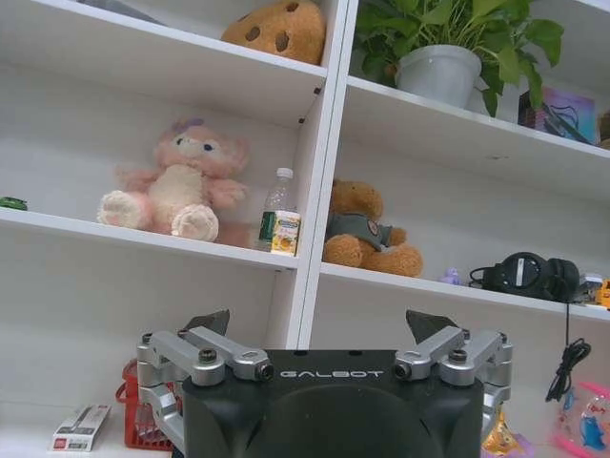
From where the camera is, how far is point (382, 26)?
29.98 inches

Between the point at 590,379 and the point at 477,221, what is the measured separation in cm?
53.0

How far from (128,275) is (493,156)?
86.6cm

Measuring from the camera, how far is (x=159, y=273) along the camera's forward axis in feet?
2.596

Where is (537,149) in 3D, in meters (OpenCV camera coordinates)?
(0.516, -0.180, 0.807)

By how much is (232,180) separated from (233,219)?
0.129 m

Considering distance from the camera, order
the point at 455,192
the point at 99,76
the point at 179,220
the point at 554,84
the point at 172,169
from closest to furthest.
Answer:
the point at 179,220
the point at 172,169
the point at 99,76
the point at 455,192
the point at 554,84

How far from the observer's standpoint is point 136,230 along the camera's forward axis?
0.569 metres

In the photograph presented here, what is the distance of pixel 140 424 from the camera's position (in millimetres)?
600

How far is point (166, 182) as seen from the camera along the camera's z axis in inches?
27.52

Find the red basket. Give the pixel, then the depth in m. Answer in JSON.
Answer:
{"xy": [144, 413], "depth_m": 0.600}

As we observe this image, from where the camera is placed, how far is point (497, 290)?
2.660 ft

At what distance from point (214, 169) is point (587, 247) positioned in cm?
105.0

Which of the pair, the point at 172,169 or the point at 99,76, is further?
the point at 99,76

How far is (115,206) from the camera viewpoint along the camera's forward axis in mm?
595

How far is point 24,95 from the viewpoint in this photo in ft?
2.534

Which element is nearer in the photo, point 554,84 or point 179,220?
point 179,220

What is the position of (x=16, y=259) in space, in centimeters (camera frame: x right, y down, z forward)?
(-56.4, 5.4, 73.4)
